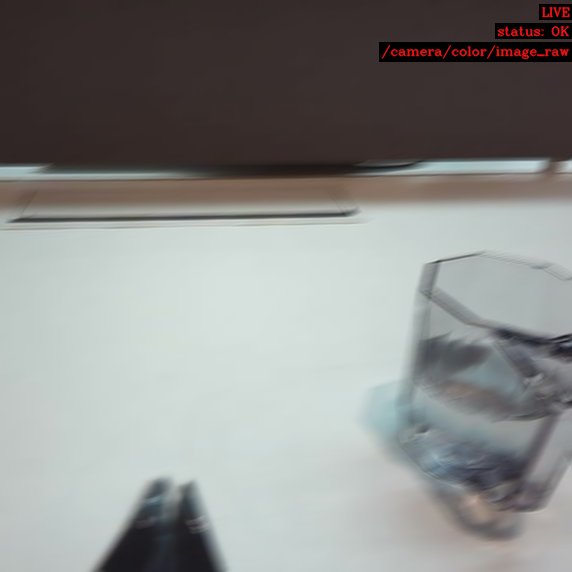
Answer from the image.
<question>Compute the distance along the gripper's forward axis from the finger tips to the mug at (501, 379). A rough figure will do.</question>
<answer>about 12 centimetres</answer>
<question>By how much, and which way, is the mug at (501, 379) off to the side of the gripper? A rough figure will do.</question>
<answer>13 centimetres to the right</answer>
